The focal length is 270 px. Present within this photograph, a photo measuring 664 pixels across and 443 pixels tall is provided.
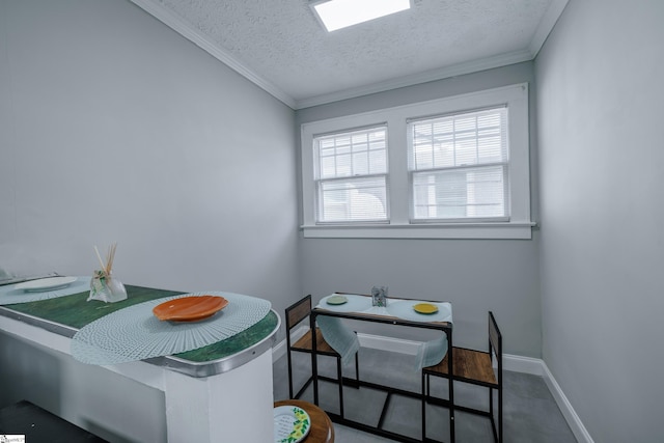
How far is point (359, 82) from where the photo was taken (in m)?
2.80

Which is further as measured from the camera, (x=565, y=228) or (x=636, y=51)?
(x=565, y=228)

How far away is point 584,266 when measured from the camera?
159 centimetres

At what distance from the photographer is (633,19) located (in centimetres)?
113

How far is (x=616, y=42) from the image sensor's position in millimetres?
1242

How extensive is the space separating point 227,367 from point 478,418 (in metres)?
2.17

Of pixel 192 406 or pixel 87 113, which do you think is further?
pixel 87 113

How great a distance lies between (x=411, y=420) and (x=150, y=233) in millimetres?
2142

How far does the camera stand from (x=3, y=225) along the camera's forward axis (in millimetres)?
1138

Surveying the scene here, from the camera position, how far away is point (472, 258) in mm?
2561

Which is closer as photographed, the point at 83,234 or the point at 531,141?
the point at 83,234

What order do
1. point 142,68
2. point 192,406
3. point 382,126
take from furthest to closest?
point 382,126 > point 142,68 > point 192,406

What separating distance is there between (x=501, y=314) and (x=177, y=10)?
3.49 m

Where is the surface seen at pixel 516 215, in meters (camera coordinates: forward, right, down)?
(2.42, 1.65, -0.06)

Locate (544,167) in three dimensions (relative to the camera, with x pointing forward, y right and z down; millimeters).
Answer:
(2215, 1735, -441)

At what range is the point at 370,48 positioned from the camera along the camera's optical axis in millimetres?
2225

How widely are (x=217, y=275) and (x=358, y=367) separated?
58.2 inches

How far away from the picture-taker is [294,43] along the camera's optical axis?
7.02 feet

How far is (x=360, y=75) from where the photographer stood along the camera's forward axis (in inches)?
104

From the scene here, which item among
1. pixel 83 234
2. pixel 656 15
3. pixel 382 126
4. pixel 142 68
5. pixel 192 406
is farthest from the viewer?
pixel 382 126

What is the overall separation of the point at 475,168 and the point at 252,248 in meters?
2.23

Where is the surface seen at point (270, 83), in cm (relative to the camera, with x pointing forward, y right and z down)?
(276, -63, -141)

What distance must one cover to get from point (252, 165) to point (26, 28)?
5.00 ft
